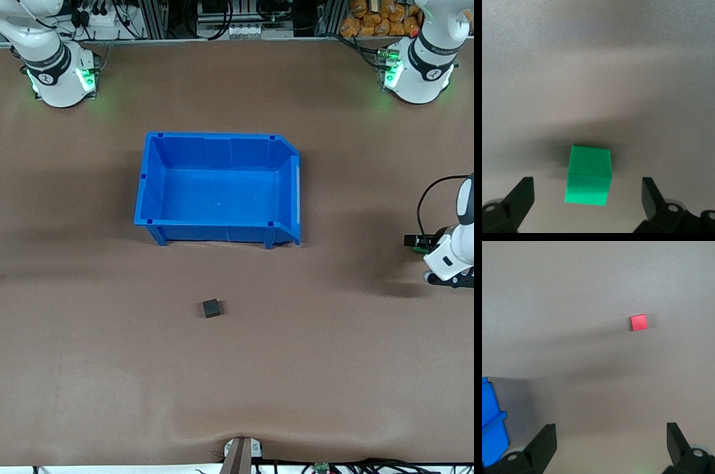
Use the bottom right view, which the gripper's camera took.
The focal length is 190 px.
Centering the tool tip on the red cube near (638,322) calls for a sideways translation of 4.8 centimetres to the right.
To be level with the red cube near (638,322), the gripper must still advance 31.0 centimetres.
